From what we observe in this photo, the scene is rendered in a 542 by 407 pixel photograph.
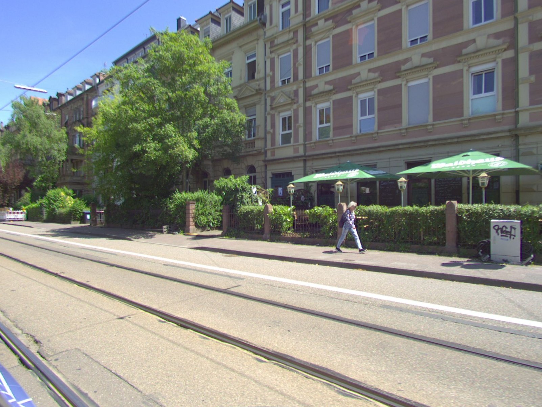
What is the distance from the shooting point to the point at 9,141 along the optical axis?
37066mm

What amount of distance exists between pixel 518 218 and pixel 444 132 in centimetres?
792

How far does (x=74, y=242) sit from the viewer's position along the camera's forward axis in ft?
44.1

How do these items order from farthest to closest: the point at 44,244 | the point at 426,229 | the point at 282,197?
the point at 282,197 → the point at 44,244 → the point at 426,229

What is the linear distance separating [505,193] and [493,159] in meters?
4.06

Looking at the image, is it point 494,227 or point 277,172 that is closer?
point 494,227

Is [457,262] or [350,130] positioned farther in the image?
[350,130]

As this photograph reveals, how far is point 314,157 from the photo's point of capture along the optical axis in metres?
19.7

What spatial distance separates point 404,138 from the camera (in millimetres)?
16083

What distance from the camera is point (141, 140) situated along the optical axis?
17.2 meters

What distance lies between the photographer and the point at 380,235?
1130 cm

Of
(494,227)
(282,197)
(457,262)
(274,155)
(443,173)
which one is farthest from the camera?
(274,155)

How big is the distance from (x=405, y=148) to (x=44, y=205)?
35024mm

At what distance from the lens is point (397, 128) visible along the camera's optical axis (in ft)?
54.1

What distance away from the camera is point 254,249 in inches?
431

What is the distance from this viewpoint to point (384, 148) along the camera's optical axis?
16913mm

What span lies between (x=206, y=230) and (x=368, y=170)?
27.9ft

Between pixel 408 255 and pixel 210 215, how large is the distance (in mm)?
11792

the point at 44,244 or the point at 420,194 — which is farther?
the point at 420,194

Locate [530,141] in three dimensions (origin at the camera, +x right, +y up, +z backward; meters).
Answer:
(9.92, 2.28, -13.06)

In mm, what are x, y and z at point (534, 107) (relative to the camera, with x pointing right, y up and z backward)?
(10015, 3538, -13023)

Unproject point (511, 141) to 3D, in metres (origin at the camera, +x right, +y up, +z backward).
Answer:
(9.51, 2.39, -13.56)

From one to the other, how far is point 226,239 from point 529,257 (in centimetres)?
954
